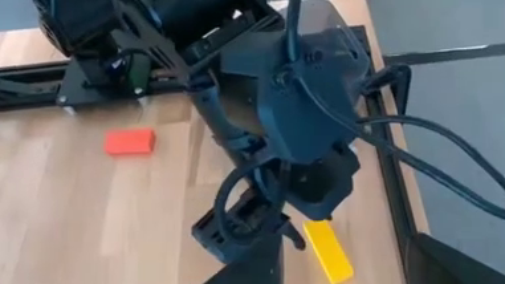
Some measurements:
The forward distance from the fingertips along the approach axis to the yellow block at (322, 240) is 32 cm.
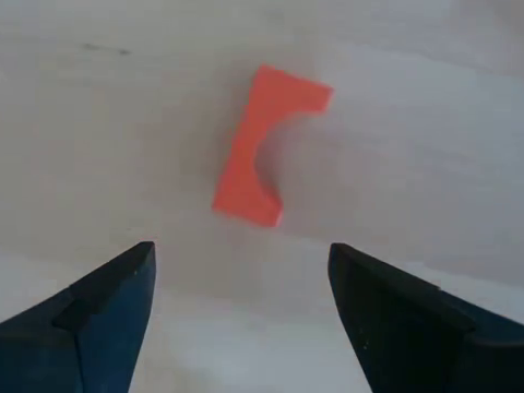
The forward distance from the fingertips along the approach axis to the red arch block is 4 cm.
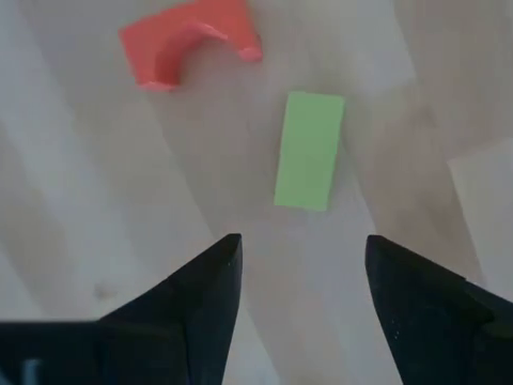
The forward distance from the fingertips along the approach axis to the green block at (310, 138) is 8 cm.
